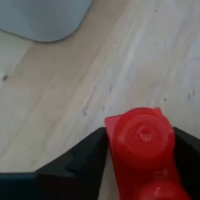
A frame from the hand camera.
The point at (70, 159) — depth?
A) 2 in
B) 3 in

B

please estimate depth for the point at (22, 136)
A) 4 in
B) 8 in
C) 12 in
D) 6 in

A

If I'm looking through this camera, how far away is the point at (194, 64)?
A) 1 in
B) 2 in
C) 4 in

C

